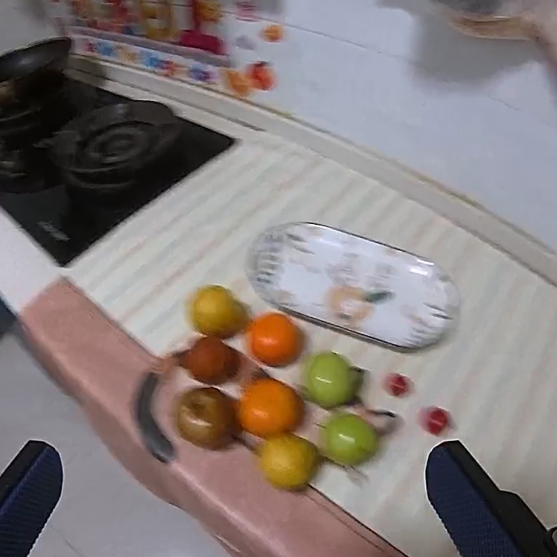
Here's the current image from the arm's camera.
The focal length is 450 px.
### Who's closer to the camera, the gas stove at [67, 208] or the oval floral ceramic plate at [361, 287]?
The oval floral ceramic plate is nearer the lens.

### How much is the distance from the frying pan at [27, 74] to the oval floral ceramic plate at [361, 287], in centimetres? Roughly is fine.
Around 80cm, point to point.

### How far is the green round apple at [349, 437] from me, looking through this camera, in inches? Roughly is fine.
It's about 16in away.

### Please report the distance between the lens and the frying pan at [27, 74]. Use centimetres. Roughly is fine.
76cm or so.

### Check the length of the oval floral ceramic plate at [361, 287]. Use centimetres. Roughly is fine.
It measures roughly 28cm.

